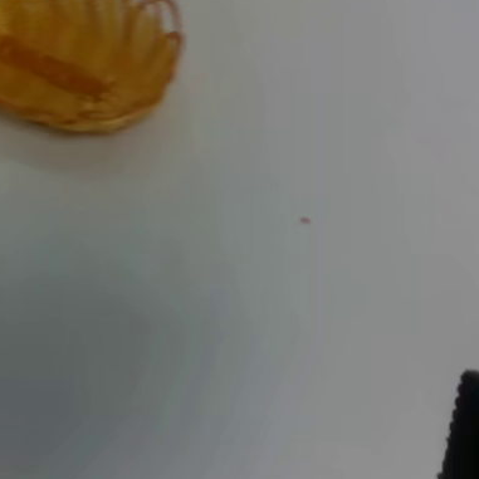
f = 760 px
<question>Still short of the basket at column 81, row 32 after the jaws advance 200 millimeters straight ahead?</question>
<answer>Yes.</answer>
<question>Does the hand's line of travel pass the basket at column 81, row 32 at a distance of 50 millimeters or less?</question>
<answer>Yes.</answer>
